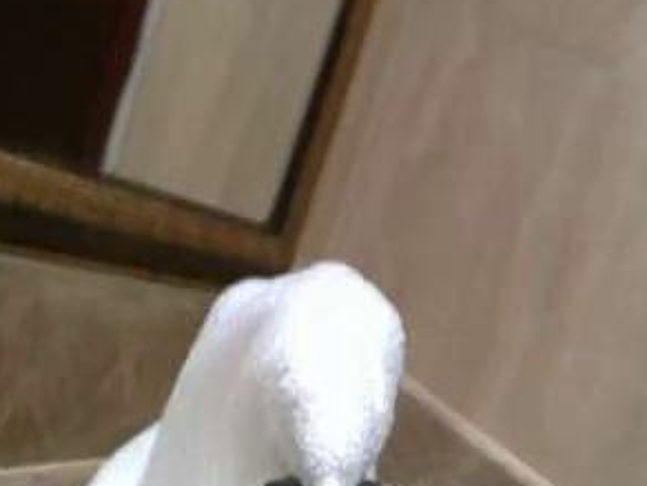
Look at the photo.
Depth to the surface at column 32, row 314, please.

19.0 in

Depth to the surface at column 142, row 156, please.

36.2 in

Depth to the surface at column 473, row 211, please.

28.3 in

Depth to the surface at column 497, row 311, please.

27.4 in

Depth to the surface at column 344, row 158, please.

30.6 in

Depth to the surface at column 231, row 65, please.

34.5 in

